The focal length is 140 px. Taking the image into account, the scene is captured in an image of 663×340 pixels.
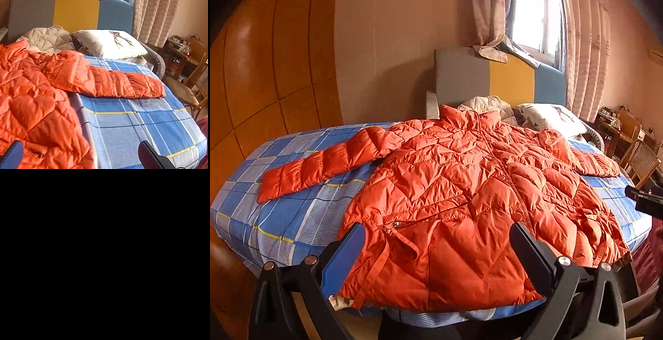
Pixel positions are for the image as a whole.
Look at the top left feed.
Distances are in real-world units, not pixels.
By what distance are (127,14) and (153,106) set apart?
1107 mm

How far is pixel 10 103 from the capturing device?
24.5 centimetres

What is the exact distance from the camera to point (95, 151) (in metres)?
0.242

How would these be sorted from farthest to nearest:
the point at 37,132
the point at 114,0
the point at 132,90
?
the point at 114,0 > the point at 132,90 > the point at 37,132

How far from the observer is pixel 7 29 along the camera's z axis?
854 millimetres

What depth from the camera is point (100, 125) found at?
0.317 metres

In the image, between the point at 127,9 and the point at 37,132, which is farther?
the point at 127,9

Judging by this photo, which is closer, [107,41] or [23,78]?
[23,78]

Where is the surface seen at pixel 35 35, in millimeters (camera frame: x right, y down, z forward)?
(-441, -347, 824)

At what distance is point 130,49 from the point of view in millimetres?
989

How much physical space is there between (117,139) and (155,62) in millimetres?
1024

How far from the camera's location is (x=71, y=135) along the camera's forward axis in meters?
0.215

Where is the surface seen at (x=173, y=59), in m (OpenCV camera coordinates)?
(0.952, -0.359, 1.728)

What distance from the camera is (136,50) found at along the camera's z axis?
3.377 feet

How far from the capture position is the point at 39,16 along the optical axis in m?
0.937

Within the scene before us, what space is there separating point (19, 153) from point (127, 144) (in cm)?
24.9

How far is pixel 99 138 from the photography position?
0.280m

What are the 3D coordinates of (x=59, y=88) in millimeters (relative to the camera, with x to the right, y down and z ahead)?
(-115, 9, 350)

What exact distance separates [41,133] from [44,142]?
0.055 ft

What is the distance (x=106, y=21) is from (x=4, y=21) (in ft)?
3.328

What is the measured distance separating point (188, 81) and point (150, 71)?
0.862m

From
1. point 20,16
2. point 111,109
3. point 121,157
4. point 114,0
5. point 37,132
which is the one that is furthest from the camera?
point 114,0

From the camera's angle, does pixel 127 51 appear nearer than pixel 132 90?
No
